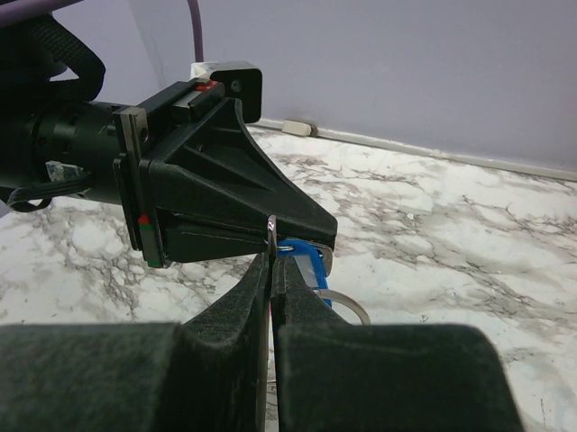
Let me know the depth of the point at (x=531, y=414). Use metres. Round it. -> 0.27
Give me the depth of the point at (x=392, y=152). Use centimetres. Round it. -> 57
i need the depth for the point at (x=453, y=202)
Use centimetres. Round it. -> 46
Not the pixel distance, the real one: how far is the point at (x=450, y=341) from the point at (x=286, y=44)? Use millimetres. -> 636
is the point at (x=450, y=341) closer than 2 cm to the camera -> Nope
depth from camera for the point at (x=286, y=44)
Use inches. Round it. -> 23
